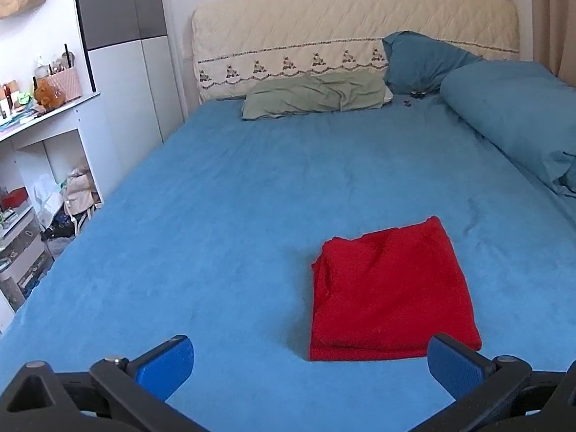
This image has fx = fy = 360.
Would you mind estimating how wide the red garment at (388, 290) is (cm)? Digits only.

22.8

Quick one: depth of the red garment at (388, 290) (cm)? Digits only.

52.4

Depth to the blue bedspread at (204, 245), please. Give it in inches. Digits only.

27.2

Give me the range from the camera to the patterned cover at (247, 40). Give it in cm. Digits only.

164.5

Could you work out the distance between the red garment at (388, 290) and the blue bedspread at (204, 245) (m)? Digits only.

0.369

